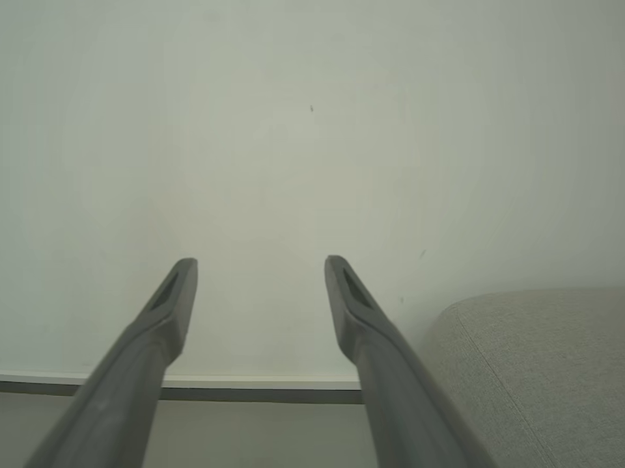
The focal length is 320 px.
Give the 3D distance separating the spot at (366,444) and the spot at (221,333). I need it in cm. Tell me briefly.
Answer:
Approximately 33.8 cm.
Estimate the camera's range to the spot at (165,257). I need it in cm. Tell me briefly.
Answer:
Looks like 55.7 cm.
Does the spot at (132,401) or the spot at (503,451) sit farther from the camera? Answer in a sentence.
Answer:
The spot at (503,451) is farther.
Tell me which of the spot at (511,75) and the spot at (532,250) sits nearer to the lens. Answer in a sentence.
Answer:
It's the spot at (511,75).
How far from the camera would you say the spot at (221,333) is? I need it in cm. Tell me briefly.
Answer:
62.2 cm.
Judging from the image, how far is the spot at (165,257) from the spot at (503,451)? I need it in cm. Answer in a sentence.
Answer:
It's about 53.1 cm.
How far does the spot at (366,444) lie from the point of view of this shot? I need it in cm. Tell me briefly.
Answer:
Roughly 59.2 cm.
